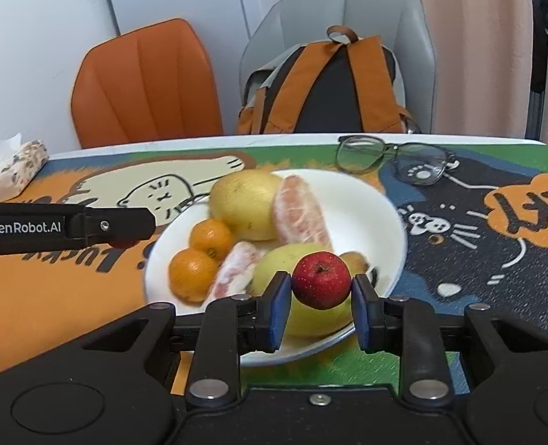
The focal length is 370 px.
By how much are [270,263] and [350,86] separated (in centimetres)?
53.4

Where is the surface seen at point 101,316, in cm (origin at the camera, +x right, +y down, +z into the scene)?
(-16.3, 8.9, 31.7)

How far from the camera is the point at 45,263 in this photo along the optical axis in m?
0.404

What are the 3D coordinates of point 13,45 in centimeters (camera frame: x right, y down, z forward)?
(-75.3, -46.2, 77.4)

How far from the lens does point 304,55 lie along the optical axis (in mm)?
731

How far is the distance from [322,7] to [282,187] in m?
0.678

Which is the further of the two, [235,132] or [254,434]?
[235,132]

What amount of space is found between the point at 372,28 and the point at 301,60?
0.171 m

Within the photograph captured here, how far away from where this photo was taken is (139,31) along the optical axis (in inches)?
40.93

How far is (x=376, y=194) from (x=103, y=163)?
0.489 meters

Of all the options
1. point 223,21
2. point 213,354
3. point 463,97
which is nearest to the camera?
point 213,354

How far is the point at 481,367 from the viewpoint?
69 millimetres

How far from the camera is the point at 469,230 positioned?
297mm

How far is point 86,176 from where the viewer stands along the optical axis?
57.2cm

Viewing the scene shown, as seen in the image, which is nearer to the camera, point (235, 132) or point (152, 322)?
point (152, 322)

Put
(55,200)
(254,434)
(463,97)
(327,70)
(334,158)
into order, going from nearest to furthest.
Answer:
(254,434) < (334,158) < (55,200) < (327,70) < (463,97)

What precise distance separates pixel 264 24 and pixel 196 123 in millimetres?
385

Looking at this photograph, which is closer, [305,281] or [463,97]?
[305,281]

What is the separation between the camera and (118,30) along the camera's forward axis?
1139 millimetres

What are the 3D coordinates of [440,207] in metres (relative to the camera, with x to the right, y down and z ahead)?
(0.158, -0.013, 0.331)

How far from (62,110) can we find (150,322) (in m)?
1.153

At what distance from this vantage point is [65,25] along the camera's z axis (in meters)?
0.926

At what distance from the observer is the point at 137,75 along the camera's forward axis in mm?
1055
